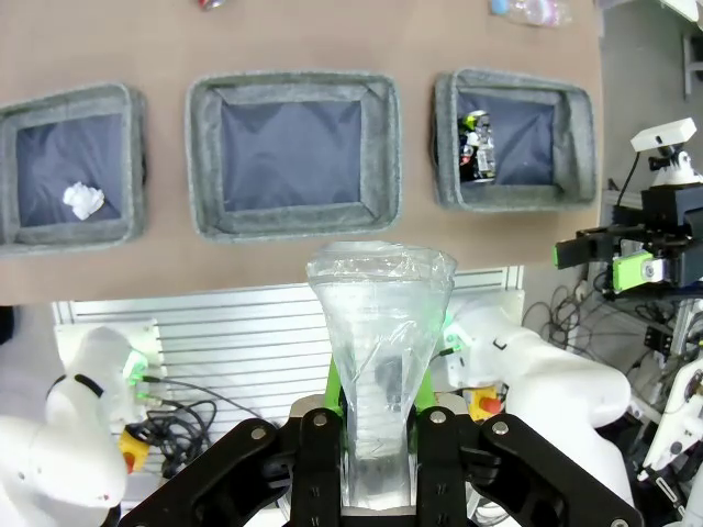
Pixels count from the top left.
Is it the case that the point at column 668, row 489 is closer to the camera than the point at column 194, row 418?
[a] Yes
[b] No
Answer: b
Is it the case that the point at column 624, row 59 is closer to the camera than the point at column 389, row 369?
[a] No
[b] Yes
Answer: a
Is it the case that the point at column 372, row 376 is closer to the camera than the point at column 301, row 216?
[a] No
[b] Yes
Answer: b
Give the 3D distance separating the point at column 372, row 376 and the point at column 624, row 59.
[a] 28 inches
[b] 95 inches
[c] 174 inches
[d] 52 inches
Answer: b
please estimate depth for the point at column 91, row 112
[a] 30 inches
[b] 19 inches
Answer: b
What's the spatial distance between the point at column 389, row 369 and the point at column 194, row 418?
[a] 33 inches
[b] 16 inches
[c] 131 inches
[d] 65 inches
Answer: a
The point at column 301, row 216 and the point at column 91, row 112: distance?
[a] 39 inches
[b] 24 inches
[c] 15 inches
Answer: c
